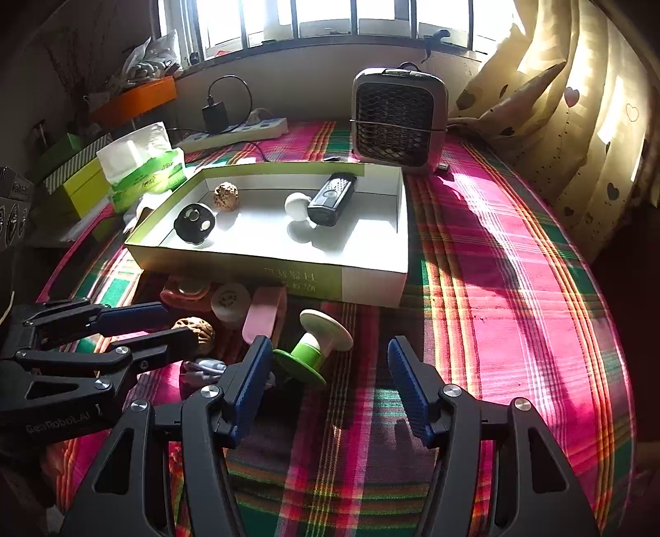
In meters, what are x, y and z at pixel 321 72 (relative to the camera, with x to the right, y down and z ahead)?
(-0.015, -0.477, 0.452)

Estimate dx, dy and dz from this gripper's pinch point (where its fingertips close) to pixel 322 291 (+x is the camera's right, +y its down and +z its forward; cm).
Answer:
(-0.5, -2.7, 3.5)

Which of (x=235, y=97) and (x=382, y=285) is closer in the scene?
(x=382, y=285)

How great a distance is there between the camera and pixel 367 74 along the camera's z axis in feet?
0.73

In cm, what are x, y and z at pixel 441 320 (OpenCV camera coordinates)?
(7.5, 2.9, 15.6)

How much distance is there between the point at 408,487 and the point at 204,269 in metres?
0.19

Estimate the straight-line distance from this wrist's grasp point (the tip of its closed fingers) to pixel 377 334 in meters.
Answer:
0.04

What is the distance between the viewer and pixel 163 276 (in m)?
0.20

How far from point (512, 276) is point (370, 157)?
21.4 centimetres

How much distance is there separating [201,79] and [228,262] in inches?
26.39

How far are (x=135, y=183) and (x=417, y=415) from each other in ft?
1.43

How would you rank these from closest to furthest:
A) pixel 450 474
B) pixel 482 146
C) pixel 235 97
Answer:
1. pixel 450 474
2. pixel 482 146
3. pixel 235 97

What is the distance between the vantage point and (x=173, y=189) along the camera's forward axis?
1.057ft

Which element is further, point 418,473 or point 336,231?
point 336,231

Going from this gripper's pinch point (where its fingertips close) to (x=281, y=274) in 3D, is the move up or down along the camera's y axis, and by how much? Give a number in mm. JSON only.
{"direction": "up", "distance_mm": 38}

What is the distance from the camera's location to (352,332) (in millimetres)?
156

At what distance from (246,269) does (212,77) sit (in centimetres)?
65.8

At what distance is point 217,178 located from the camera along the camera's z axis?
27.7 centimetres

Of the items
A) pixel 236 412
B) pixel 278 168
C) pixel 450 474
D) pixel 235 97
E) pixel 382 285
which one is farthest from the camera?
pixel 235 97

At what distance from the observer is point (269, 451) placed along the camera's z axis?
0.11 meters

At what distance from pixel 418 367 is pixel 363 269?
6.7 cm

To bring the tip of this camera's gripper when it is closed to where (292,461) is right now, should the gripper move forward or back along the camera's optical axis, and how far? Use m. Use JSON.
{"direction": "back", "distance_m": 0.024}

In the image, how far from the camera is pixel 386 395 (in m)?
0.13

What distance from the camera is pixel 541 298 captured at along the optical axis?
0.16 metres

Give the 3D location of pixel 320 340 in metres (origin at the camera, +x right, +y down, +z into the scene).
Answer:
(-0.004, 0.032, 0.127)

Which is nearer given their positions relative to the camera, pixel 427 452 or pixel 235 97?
pixel 427 452

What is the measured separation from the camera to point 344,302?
170mm
